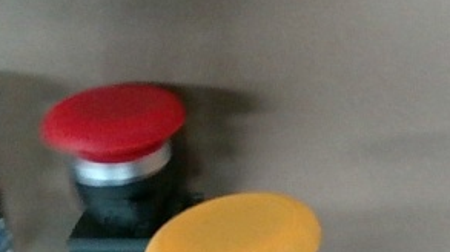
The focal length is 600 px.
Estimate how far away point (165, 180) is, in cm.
17.9
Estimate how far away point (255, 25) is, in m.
0.178
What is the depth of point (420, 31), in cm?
17.8
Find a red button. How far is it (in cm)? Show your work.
Location: (112, 123)
Edges: (42, 122), (181, 122)
Span in the image = 181 - 42 = 139 px
Real span: about 3.9 cm
Depth = focal length * real span / span in the image = 600 * 3.9 / 139 = 16.8 cm
